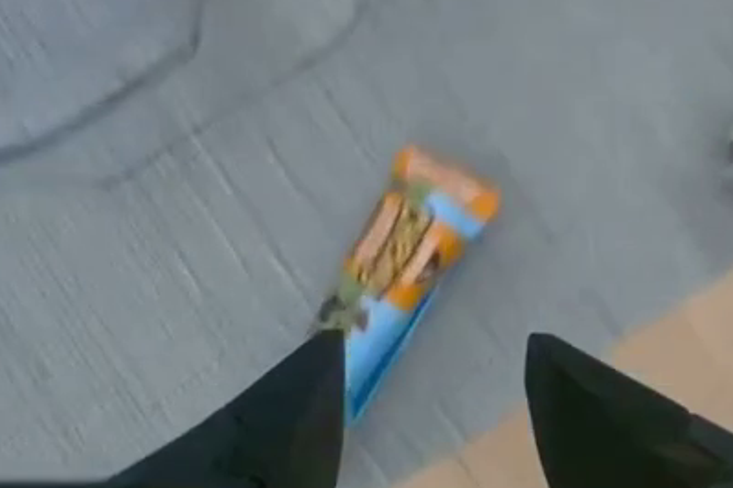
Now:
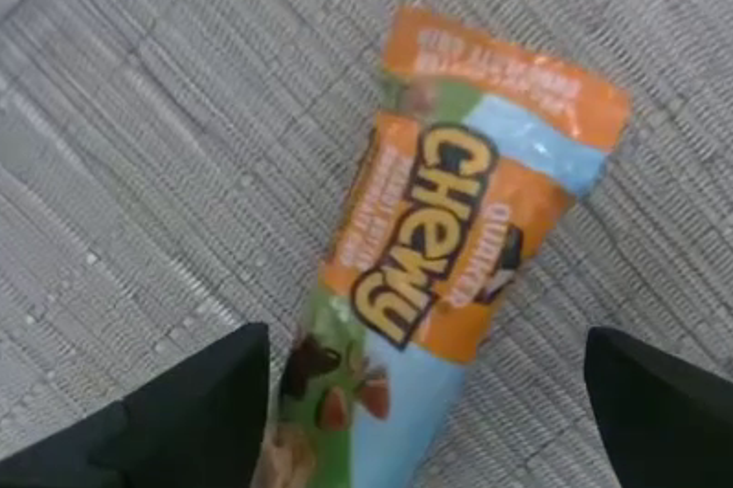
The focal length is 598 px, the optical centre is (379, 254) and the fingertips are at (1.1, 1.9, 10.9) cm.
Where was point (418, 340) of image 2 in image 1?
[386, 297]
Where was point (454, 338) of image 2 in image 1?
[403, 298]
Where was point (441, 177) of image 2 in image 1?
[408, 223]
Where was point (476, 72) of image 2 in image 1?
[434, 178]
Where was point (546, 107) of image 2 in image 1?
[463, 199]
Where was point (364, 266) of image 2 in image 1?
[366, 260]
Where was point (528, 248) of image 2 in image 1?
[442, 262]
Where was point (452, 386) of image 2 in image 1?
[400, 320]
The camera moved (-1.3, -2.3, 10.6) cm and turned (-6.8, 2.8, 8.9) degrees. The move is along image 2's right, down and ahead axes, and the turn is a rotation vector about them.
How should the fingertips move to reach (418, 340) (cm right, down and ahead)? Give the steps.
In image 1: (386, 297)
Lens distortion: small
Corrected for the turn = (386, 297) rotated by (6.8, -2.8, -8.9) degrees = (358, 227)
Parallax in y = 227 - 340 = -113 px
Pixels from centre = 227 - 254 = -27 px
Depth = (focal length * move down - pixels from centre * move ahead) / parallax = (598 * (-2.3) - (-27) * 10.6) / (-113) = (-1375.4 - (-286.2)) / (-113) = -1089.2 / (-113) = 9.6 cm
Right of the camera = (x - centre x) * depth / focal length = (418 - 379) * 9.6 / 598 = 0.6 cm
Down from the camera = (y - centre y) * depth / focal length = (340 - 254) * 9.6 / 598 = 1.4 cm
From the fingertips = (right, down, depth) - fingertips = (0.6, 1.4, 9.6) - (1.1, 1.9, 10.9) = (-0.5, -0.5, -1.3) cm
Between the fingers? yes
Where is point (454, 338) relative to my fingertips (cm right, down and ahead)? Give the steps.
In image 1: (403, 298)
Lens distortion: small
Corrected for the turn = (403, 298) rotated by (6.8, -2.8, -8.9) degrees = (375, 225)
Parallax in y = 225 - 338 = -113 px
Pixels from centre = 225 - 254 = -29 px
Depth = (focal length * move down - pixels from centre * move ahead) / parallax = (598 * (-2.3) - (-29) * 10.6) / (-113) = (-1375.4 - (-307.4)) / (-113) = -1068 / (-113) = 9.5 cm
Right of the camera = (x - centre x) * depth / focal length = (454 - 379) * 9.5 / 598 = 1.2 cm
Down from the camera = (y - centre y) * depth / focal length = (338 - 254) * 9.5 / 598 = 1.3 cm
From the fingertips = (right, down, depth) - fingertips = (1.2, 1.3, 9.5) - (1.1, 1.9, 10.9) = (0.1, -0.6, -1.4) cm
Between the fingers? yes
